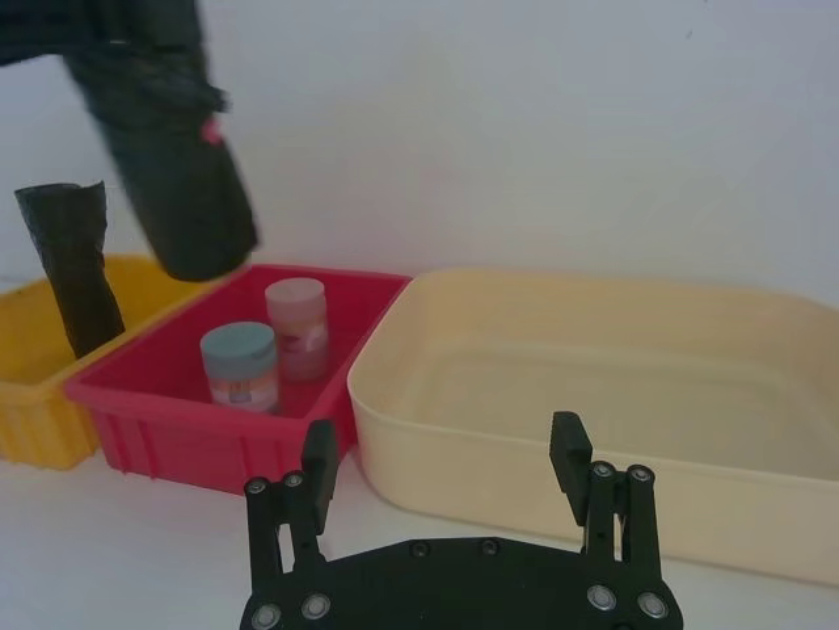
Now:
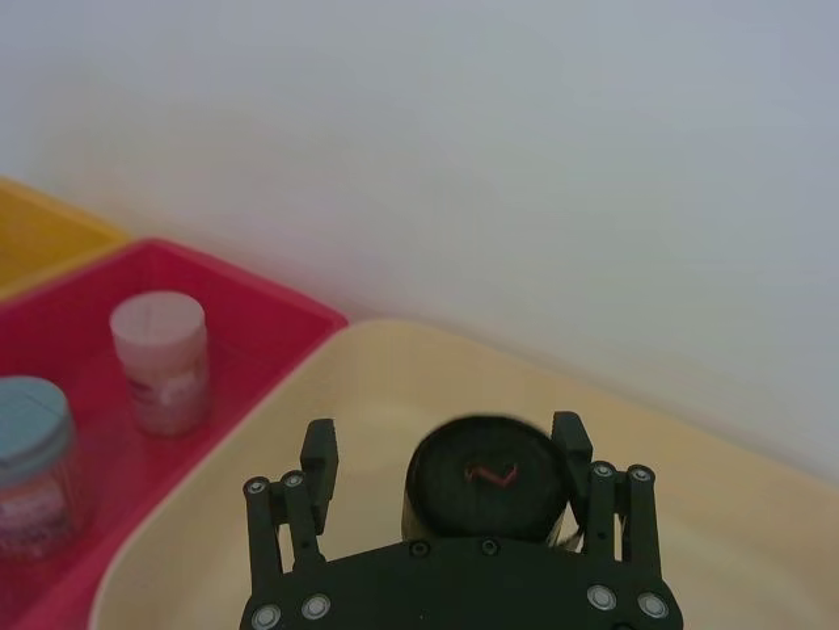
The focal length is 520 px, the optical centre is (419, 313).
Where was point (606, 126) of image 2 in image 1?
[552, 104]
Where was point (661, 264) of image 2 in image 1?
[611, 182]
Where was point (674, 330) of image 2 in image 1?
[633, 224]
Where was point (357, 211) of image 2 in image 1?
[399, 207]
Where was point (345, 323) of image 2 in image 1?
[411, 279]
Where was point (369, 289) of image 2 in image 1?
[417, 263]
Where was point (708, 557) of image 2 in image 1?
[707, 373]
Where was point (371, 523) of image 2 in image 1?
[471, 399]
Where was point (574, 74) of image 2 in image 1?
[525, 77]
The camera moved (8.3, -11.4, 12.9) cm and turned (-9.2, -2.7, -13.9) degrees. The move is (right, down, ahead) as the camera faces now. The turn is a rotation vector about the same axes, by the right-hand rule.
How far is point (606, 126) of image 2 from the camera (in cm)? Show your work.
Match in image 1: (552, 104)
Lens distortion: small
Corrected for the turn = (552, 104) rotated by (9.2, 2.7, 13.9) degrees = (652, 42)
Shift in y = 42 - 126 = -84 px
Pixels from centre = 42 - 313 = -271 px
Depth = (focal length × move down - pixels from centre × move ahead) / shift = (520 × (-11.4) - (-271) × 12.9) / (-84) = (-5928 - (-3495.9)) / (-84) = -2432.1 / (-84) = 29.0 cm
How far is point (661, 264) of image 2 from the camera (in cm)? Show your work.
Match in image 1: (611, 182)
Lens distortion: small
Corrected for the turn = (611, 182) rotated by (9.2, 2.7, 13.9) degrees = (688, 144)
Shift in y = 144 - 264 = -120 px
Pixels from centre = 144 - 313 = -169 px
Depth = (focal length × move down - pixels from centre × move ahead) / shift = (520 × (-11.4) - (-169) × 12.9) / (-120) = (-5928 - (-2180.1)) / (-120) = -3747.9 / (-120) = 31.2 cm
